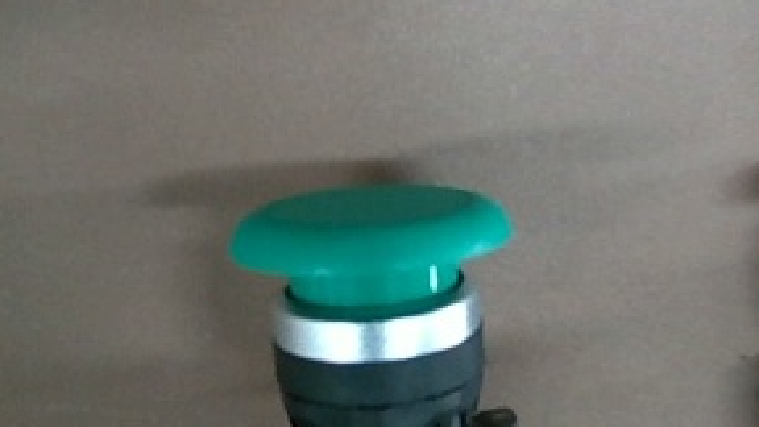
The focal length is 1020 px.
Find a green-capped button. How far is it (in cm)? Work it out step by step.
Pixel: (357, 249)
Opposite edges: (230, 250), (496, 250)
Apparent size = 496 - 230 = 266 px
Physical size ≈ 3.6 cm
Distance = focal length × physical size / apparent size = 1020 × 3.6 / 266 = 13.8 cm
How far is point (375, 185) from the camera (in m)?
0.158
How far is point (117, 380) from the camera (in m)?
0.171
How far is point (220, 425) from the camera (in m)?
0.176
